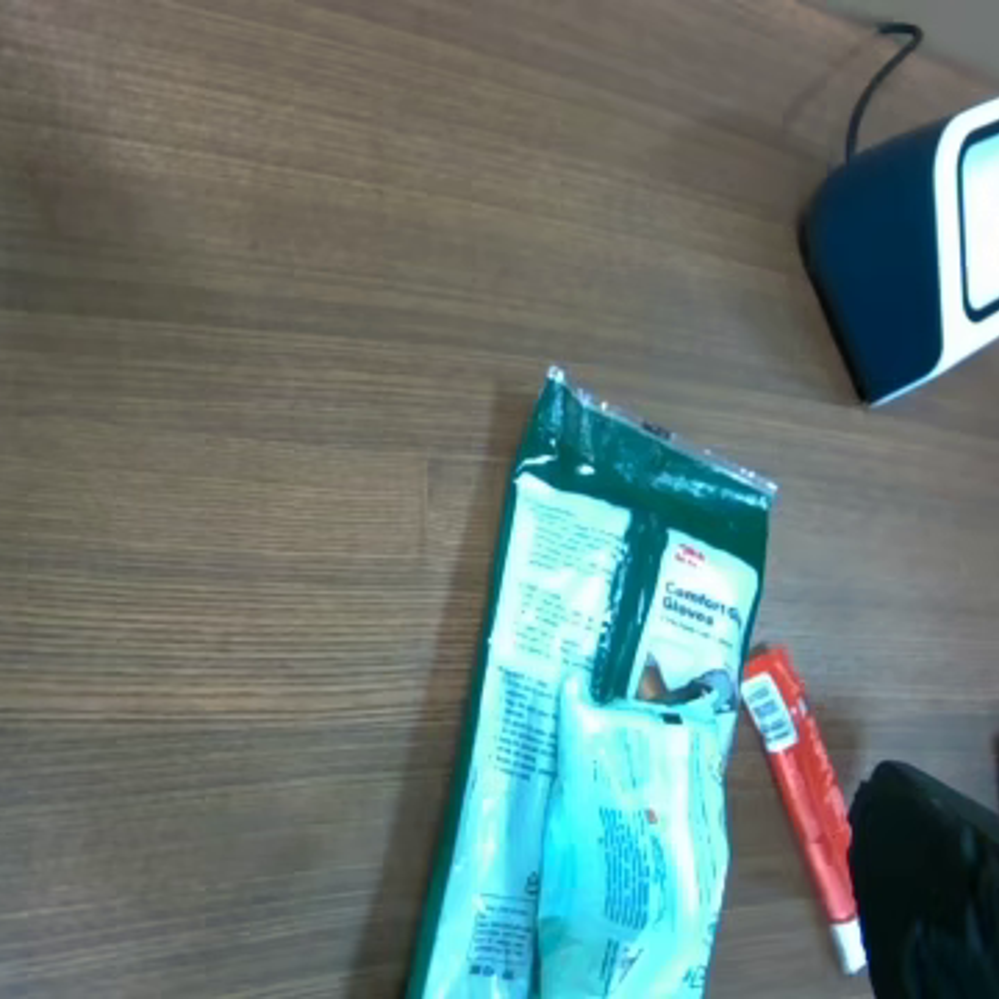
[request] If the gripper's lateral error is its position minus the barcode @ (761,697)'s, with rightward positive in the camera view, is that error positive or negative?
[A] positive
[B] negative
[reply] B
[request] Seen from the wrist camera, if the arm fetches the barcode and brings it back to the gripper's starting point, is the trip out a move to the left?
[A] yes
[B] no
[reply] B
